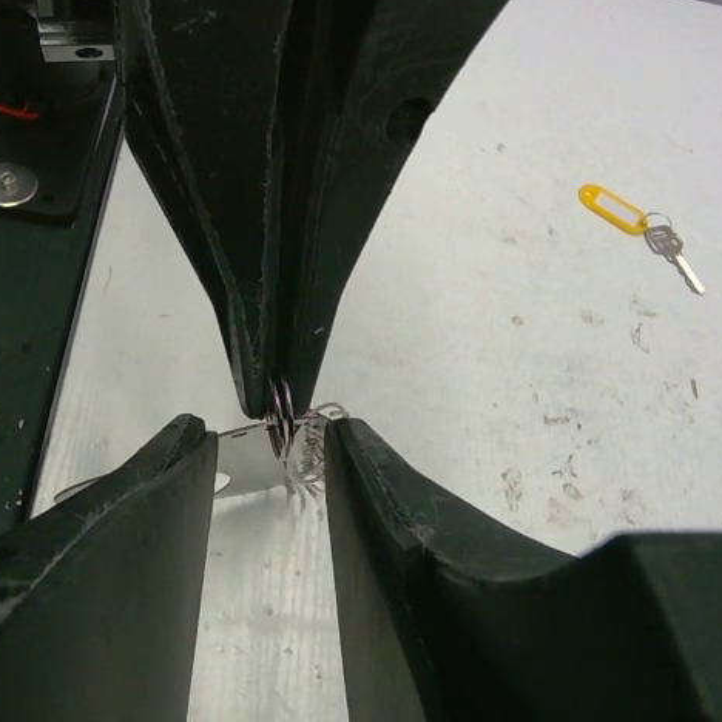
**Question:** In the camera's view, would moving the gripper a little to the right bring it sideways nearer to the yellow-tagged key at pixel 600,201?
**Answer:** yes

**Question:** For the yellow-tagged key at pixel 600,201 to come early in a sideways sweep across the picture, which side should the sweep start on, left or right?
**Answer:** right

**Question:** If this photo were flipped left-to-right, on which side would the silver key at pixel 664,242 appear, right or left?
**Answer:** left

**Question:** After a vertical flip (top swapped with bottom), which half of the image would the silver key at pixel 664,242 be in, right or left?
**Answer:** right

